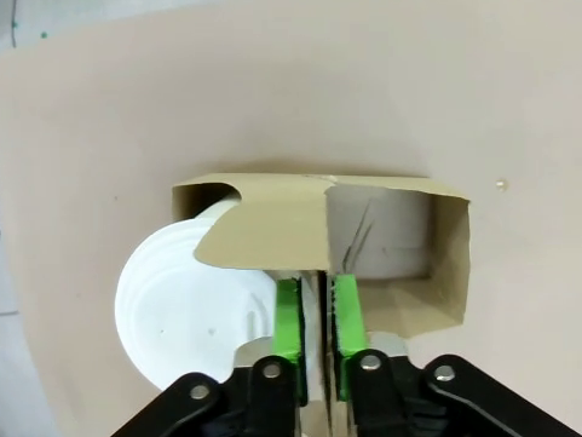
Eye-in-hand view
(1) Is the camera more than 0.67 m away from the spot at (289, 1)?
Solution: No
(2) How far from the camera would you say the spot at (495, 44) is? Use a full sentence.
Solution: In camera coordinates, the spot at (495, 44) has a depth of 0.320 m.
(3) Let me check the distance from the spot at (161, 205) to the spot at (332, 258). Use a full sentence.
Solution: The distance of the spot at (161, 205) from the spot at (332, 258) is about 0.146 m.
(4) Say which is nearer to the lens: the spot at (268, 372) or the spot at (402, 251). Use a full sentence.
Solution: Comparing the spot at (268, 372) and the spot at (402, 251), the smaller distance from the camera belongs to the spot at (268, 372).
